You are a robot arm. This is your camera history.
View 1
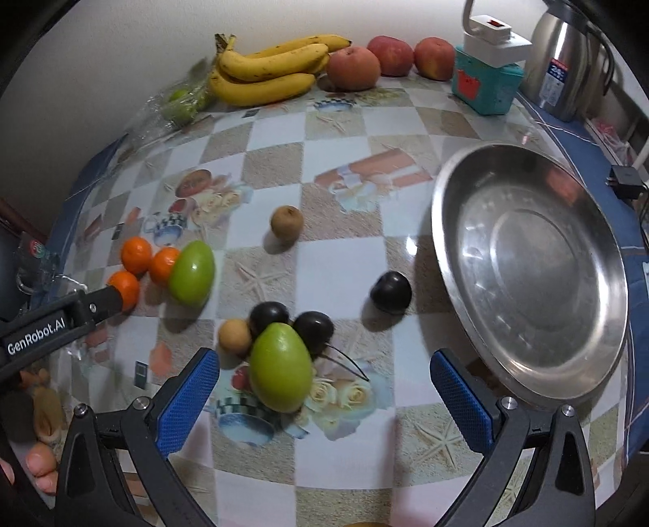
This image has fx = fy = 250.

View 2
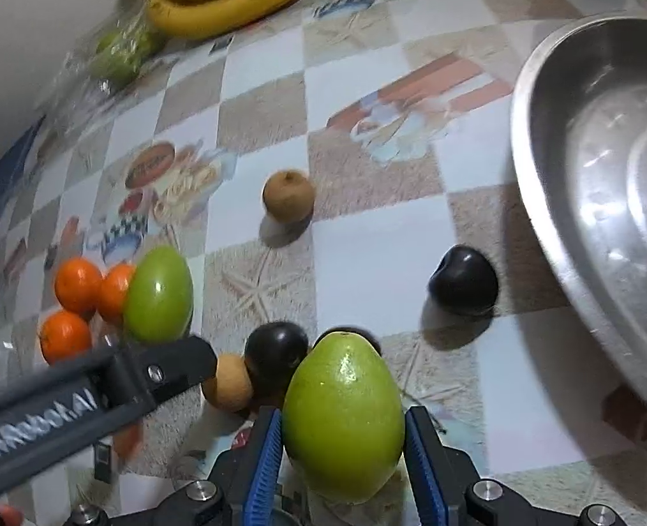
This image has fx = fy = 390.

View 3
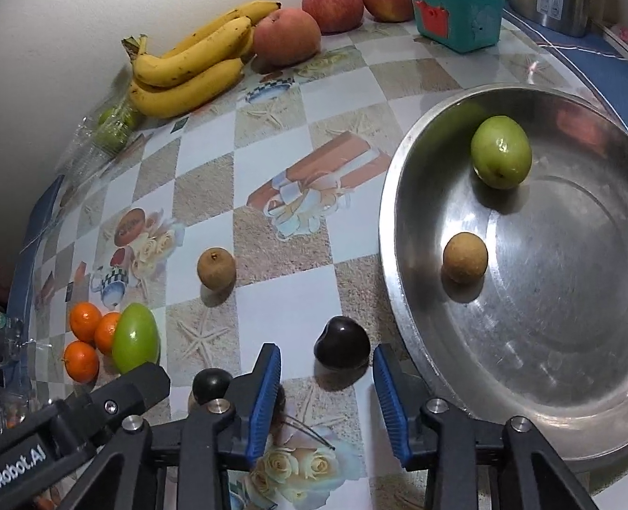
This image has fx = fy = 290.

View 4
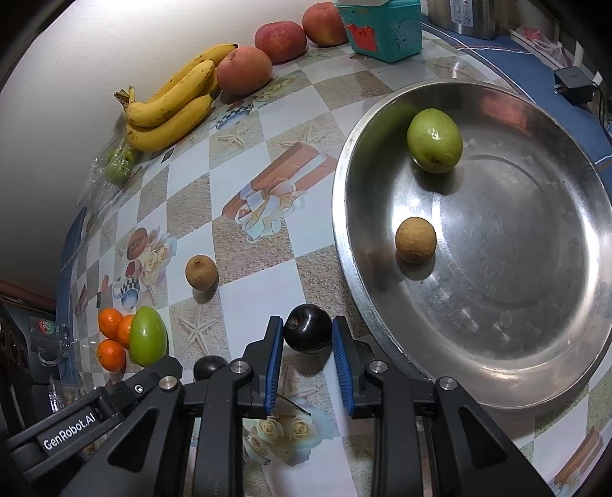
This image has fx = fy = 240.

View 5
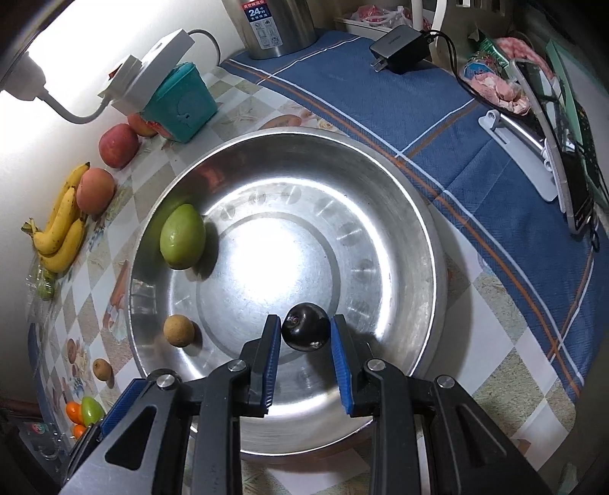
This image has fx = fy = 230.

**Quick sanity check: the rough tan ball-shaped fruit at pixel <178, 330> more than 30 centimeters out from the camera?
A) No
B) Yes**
A) No

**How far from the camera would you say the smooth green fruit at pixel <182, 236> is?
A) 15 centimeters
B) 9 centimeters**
A) 15 centimeters

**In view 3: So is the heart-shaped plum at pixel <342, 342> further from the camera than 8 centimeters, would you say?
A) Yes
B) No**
A) Yes

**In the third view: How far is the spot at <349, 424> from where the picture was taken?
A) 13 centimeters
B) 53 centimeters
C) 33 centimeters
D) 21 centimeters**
A) 13 centimeters

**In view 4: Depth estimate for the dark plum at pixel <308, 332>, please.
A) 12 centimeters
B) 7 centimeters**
A) 12 centimeters

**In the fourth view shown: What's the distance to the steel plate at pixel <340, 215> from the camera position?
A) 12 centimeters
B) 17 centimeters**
A) 12 centimeters

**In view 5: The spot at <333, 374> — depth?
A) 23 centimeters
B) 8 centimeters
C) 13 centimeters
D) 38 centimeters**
C) 13 centimeters

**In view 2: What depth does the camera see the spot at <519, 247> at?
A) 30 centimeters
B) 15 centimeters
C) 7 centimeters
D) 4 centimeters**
B) 15 centimeters

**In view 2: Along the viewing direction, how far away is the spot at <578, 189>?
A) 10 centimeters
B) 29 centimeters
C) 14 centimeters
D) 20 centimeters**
C) 14 centimeters

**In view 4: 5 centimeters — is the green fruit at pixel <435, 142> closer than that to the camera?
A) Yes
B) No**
B) No

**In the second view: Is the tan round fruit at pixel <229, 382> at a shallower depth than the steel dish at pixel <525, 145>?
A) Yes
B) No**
B) No

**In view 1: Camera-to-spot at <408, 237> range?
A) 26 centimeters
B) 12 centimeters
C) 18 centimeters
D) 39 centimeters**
C) 18 centimeters

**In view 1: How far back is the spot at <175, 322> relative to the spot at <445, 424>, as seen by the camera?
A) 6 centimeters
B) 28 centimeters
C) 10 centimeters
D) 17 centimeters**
A) 6 centimeters

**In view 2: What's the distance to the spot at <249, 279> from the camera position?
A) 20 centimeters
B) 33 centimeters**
A) 20 centimeters

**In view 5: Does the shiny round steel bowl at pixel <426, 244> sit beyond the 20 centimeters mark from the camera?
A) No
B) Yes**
A) No

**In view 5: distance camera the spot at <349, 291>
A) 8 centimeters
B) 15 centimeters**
B) 15 centimeters

